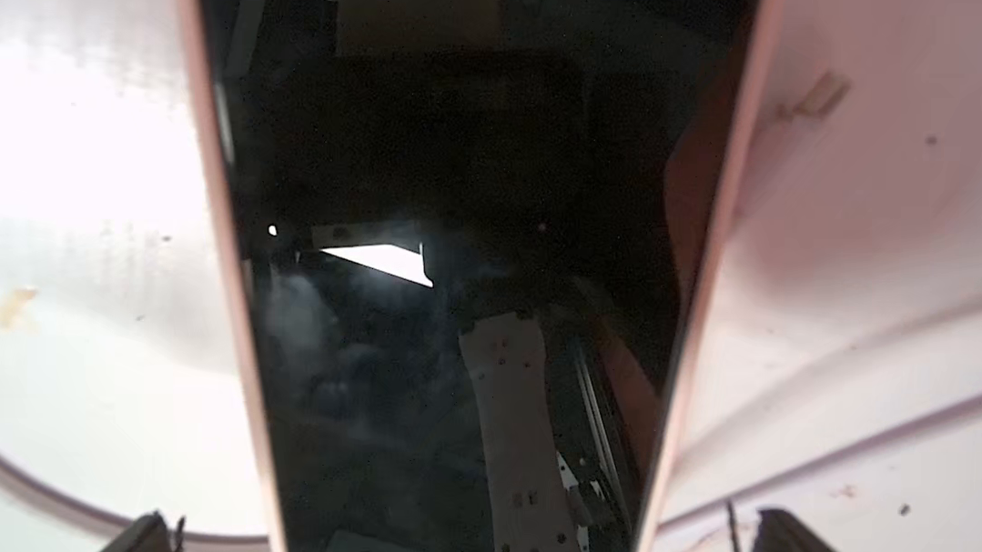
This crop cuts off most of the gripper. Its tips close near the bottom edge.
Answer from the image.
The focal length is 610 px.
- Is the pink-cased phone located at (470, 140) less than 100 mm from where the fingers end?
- yes
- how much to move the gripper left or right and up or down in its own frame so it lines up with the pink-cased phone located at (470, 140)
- right 2 mm, then up 56 mm
